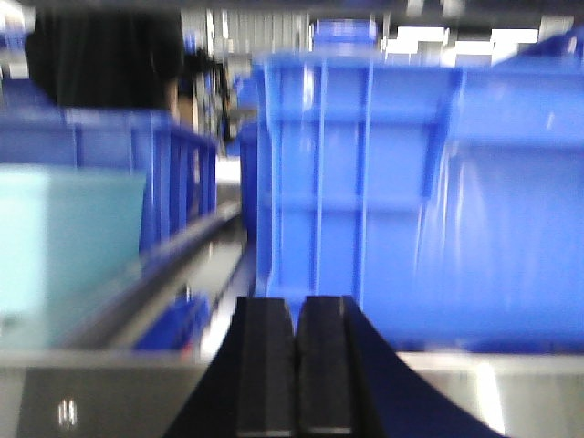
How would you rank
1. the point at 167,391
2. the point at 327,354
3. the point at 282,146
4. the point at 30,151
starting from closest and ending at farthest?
the point at 327,354 < the point at 167,391 < the point at 282,146 < the point at 30,151

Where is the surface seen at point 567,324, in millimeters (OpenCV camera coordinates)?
(181, 79, 299)

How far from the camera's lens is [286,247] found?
0.295 metres

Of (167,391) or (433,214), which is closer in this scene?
(167,391)

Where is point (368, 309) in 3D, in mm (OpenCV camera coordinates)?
(51, 70, 298)

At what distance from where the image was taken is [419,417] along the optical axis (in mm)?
68

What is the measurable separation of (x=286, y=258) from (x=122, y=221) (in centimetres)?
27.0

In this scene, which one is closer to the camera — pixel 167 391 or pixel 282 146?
pixel 167 391

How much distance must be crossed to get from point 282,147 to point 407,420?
0.227 metres

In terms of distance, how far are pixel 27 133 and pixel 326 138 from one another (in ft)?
1.350

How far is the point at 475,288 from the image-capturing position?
11.56 inches

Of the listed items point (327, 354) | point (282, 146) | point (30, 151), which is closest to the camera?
point (327, 354)

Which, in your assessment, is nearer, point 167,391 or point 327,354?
point 327,354

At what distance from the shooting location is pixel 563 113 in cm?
27.3

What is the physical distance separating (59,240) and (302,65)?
0.237 m

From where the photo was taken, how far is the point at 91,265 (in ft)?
1.384

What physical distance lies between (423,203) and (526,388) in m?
0.113

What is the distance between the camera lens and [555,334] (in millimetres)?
300

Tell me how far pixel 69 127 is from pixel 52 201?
21.7 cm

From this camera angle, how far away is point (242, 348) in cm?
9.1

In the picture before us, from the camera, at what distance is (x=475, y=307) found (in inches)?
11.63

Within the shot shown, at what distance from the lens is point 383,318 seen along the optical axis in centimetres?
29.7

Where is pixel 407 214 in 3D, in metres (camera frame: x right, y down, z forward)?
(0.074, 0.007, 0.287)
